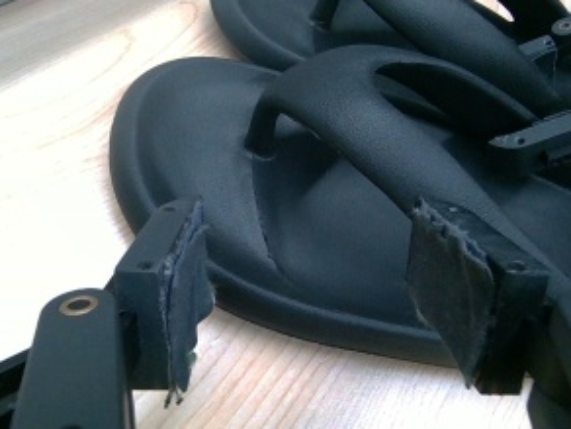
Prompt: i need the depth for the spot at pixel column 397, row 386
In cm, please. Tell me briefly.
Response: Somewhere near 16.9 centimetres.

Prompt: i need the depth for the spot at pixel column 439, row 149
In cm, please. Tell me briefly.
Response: Somewhere near 13.2 centimetres.

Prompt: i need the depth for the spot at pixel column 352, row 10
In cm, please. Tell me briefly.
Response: Somewhere near 22.1 centimetres.

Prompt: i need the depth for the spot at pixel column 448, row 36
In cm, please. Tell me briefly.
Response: Somewhere near 18.4 centimetres.

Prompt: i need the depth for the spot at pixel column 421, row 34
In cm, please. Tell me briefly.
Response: Somewhere near 18.7 centimetres.

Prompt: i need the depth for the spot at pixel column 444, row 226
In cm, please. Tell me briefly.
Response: Somewhere near 8.9 centimetres.

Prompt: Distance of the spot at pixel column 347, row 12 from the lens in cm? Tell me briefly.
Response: Close to 22.1 centimetres.

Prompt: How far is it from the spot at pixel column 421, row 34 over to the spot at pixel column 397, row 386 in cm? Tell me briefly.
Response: Around 14.8 centimetres.

